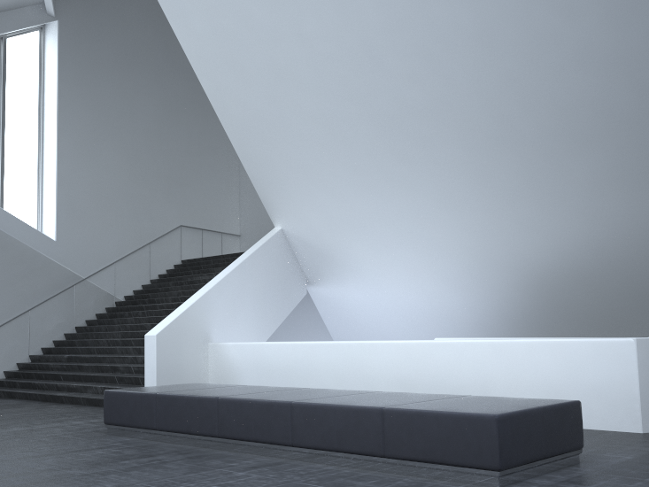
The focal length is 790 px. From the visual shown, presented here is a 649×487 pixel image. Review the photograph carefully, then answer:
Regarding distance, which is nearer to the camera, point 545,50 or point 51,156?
point 545,50

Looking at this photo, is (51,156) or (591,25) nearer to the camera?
(591,25)

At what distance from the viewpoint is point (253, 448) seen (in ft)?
26.7

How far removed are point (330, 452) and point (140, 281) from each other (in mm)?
16293

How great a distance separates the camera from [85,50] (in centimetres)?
2139

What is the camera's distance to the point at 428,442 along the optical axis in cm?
663

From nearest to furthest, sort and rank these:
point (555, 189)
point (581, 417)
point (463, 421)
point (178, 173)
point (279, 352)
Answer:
point (463, 421)
point (581, 417)
point (555, 189)
point (279, 352)
point (178, 173)

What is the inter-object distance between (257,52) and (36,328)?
976cm

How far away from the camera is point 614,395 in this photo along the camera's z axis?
9.37 meters

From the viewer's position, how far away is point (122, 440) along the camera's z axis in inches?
371

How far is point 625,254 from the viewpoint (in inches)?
476

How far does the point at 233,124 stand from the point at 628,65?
28.3 ft

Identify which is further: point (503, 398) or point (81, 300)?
point (81, 300)

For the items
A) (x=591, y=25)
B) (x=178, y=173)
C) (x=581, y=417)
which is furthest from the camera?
(x=178, y=173)

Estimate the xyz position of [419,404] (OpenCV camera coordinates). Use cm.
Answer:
(87, 147, 721)

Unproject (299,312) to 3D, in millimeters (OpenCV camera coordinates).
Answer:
(-804, 2216, 25329)

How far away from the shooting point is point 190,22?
14.1m

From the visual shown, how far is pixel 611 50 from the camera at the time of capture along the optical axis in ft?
30.7

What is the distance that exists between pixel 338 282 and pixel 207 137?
950cm

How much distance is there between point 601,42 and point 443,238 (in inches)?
235

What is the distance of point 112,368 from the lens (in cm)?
1566

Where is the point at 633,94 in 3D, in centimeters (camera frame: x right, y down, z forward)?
(377, -182, 967)

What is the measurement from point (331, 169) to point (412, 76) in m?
3.77
